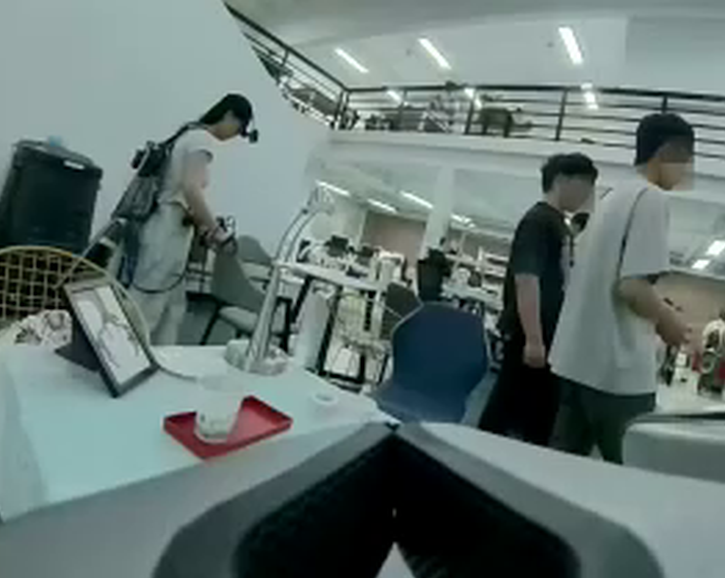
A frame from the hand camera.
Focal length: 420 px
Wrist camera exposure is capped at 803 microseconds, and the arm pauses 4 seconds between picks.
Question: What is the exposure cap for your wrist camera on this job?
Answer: 803 microseconds

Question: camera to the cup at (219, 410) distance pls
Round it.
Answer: approximately 58 centimeters

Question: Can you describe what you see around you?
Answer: You are facing a pale table in a large, bright indoor space with chairs, desks and an upper level behind a railing. On the table are a framed picture and a red tray, among other things. Three people are standing or walking nearby, one of them wearing a backpack.

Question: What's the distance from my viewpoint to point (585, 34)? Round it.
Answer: approximately 410 centimeters

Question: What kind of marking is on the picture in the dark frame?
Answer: It shows dark lines, like a line drawing, on a pale background.

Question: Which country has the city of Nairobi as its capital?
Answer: Kenya

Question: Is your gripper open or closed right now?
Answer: The gripper looks closed, with its two dark jaws meeting at the tips.

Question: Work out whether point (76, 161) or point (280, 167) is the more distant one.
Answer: point (280, 167)

